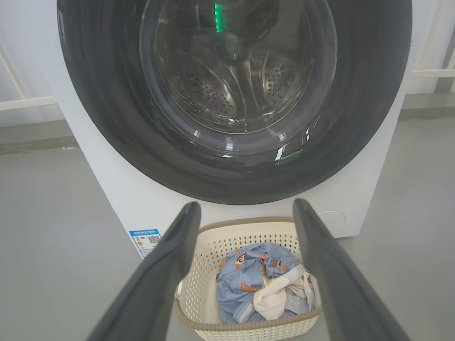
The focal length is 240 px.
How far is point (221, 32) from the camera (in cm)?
36.3
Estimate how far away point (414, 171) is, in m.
0.864
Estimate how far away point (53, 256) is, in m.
0.624
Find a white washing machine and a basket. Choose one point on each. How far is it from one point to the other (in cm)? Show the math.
White washing machine: at (229, 97), depth ≈ 43.3 cm
Basket: at (225, 236), depth ≈ 53.4 cm
Gap in the image plane ≈ 28.5 cm
Depth gap = 53.4 − 43.3 = 10.1 cm
Total distance = √(gap in the image plane² + depth gap²) = √(28.5² + 10.1²) = 30.2 cm
